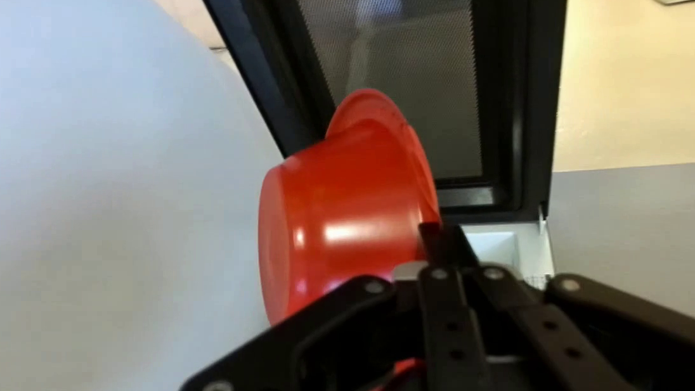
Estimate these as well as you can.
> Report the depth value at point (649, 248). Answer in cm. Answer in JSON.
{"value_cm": 58.7}
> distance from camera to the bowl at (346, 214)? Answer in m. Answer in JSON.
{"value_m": 0.183}
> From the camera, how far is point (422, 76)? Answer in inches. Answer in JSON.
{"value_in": 17.4}
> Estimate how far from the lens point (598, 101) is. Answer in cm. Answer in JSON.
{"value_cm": 78.7}
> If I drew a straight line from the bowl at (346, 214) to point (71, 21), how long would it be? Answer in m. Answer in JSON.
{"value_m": 0.234}
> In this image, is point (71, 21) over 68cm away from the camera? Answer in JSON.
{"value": false}
